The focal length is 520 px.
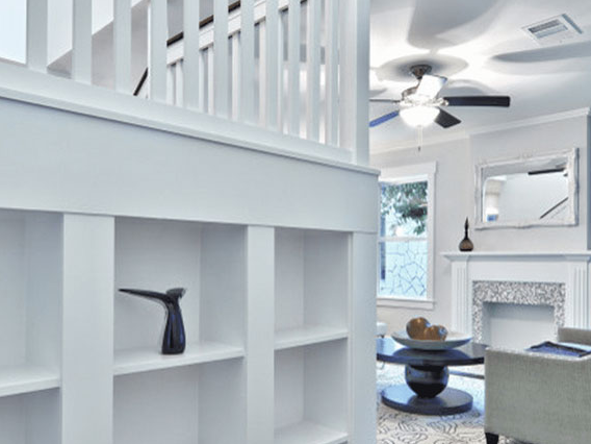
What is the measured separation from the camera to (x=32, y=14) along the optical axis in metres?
1.18

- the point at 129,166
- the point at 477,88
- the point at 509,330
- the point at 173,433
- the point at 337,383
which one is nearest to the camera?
the point at 129,166

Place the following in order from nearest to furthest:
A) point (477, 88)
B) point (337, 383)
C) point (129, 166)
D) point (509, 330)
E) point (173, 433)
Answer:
point (129, 166) < point (173, 433) < point (337, 383) < point (477, 88) < point (509, 330)

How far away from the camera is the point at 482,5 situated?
10.0 ft

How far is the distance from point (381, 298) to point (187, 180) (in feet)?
17.4

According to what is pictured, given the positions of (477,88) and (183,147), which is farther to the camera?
(477,88)

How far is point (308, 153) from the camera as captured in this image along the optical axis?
180 centimetres

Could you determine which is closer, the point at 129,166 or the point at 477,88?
the point at 129,166

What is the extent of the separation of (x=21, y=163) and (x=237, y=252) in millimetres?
641

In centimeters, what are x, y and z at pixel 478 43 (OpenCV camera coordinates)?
(121, -118, 355)

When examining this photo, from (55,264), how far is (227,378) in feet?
2.06

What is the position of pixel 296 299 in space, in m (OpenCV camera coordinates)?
(0.00, 0.30, 1.96)

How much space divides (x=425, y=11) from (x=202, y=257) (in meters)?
2.23

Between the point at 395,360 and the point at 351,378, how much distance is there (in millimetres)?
1731

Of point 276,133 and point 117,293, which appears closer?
point 117,293

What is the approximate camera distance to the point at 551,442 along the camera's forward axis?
2.65 m

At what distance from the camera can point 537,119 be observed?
5.24 m

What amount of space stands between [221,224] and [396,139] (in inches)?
198

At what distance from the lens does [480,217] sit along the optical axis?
221 inches

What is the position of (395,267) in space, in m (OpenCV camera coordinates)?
(1.26, 0.58, 6.48)

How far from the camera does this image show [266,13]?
1.68 metres

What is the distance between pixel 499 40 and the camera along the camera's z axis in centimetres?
350

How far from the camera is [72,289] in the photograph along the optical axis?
1.15 meters
